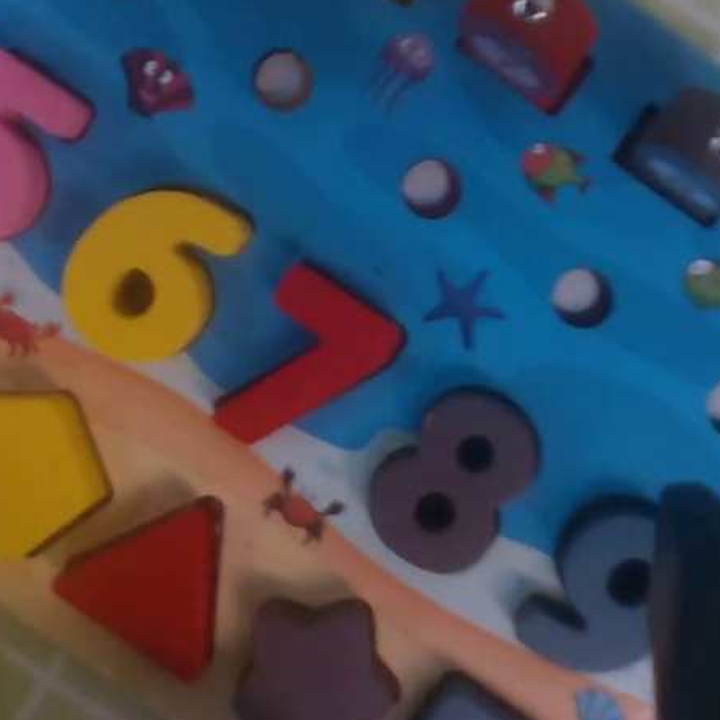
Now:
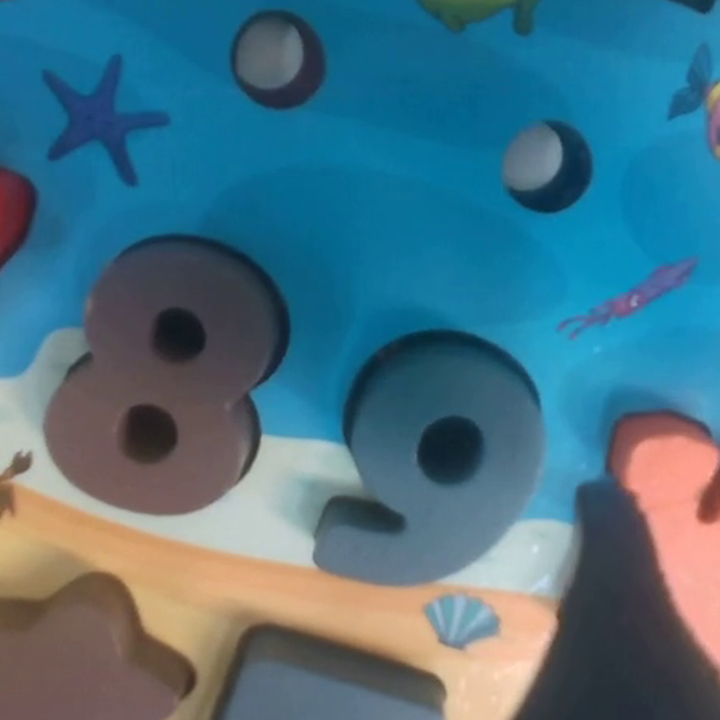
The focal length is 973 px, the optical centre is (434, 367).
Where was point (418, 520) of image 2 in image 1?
[597, 626]
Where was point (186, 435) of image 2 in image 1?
[460, 520]
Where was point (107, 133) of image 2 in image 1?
[463, 314]
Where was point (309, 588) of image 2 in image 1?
[499, 655]
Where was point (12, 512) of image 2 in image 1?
[317, 540]
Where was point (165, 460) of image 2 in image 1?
[441, 534]
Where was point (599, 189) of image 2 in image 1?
out of view
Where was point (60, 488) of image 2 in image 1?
[354, 534]
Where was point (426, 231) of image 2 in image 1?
[648, 429]
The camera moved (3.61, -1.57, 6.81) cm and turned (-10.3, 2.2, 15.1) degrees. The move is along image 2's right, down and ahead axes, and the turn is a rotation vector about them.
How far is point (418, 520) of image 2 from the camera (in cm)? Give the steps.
Same point in image 1: (597, 626)
Lens distortion: small
Corrected for the turn = (597, 626) rotated by (10.3, -2.2, -15.1) degrees = (593, 402)
Disparity in x = 593 - 418 = 175 px
Pixels from centre = 593 - 434 = 159 px
Depth = (focal length · move right - pixels from centre · move ahead) / disparity = (973 · 3.61 - 159 · 6.81) / 175 = (3512.53 - 1082.79) / 175 = 2429.74 / 175 = 13.9 cm
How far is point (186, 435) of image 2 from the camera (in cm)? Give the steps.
Same point in image 1: (460, 520)
Lens distortion: small
Corrected for the turn = (460, 520) rotated by (10.3, -2.2, -15.1) degrees = (439, 339)
Disparity in x = 439 - 186 = 253 px
Pixels from centre = 439 - 434 = 5 px
Depth = (focal length · move right - pixels from centre · move ahead) / disparity = (973 · 3.61 - 5 · 6.81) / 253 = (3512.53 - 34.05) / 253 = 3478.48 / 253 = 13.7 cm
